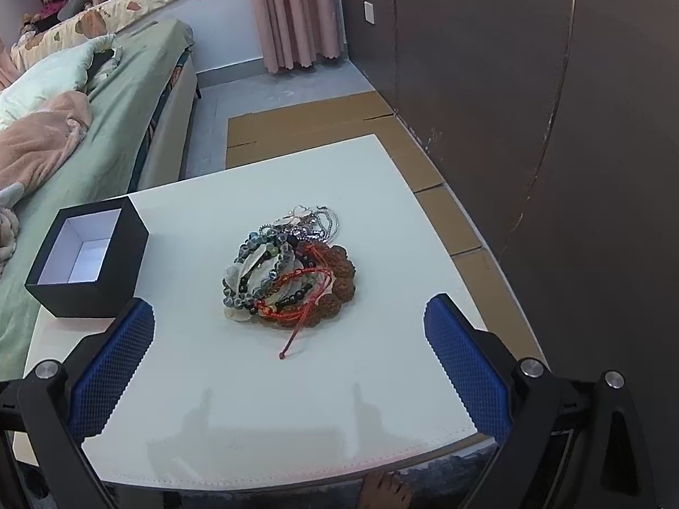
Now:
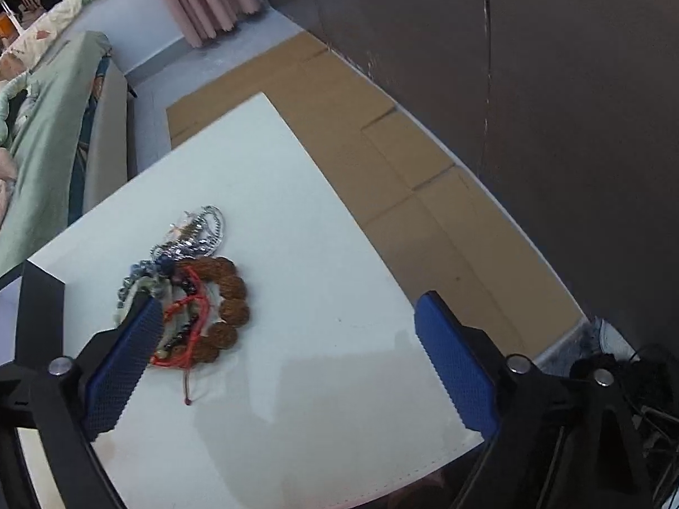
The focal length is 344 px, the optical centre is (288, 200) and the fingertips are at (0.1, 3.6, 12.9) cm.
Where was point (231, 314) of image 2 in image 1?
[344, 289]
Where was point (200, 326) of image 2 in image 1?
[317, 292]
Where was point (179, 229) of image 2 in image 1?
[297, 217]
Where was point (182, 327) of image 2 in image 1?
[295, 291]
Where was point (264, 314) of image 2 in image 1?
[364, 299]
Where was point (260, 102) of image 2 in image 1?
[371, 140]
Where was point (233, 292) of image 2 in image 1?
[348, 274]
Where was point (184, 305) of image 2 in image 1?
[303, 274]
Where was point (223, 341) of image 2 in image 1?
[331, 310]
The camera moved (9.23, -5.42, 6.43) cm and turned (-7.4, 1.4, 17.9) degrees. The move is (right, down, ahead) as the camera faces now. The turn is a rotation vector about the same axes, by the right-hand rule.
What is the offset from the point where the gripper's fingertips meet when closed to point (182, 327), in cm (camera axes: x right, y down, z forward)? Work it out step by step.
Same point in image 1: (295, 291)
Lens distortion: too large to triangulate
Depth: about 22.4 cm
Right of the camera: about -7.6 cm
Down from the camera: about 9.0 cm
From the fingertips = (right, down, depth) - fingertips = (-7.6, 9.0, 22.4) - (0.1, 3.6, 12.9) = (-7.7, 5.4, 9.5) cm
If I closed now, would that point be between the fingertips? no
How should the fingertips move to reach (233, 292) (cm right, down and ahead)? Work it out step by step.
Same point in image 1: (348, 274)
Lens distortion: small
Without the rotation = (348, 274) rotated by (7.4, -1.4, -17.9) degrees = (351, 209)
Parallax in x = 351 - 233 = 118 px
Pixels from centre = 351 - 288 = 63 px
Depth = (focal length * move right - pixels from centre * move ahead) / parallax = (344 * 9.23 - 63 * 6.43) / 118 = (3175.12 - 405.09) / 118 = 2770.03 / 118 = 23.5 cm
Right of the camera: about -3.9 cm
Down from the camera: about 6.6 cm
From the fingertips = (right, down, depth) - fingertips = (-3.9, 6.6, 23.5) - (0.1, 3.6, 12.9) = (-4.0, 3.0, 10.6) cm
If I closed now, would that point be between the fingertips? no
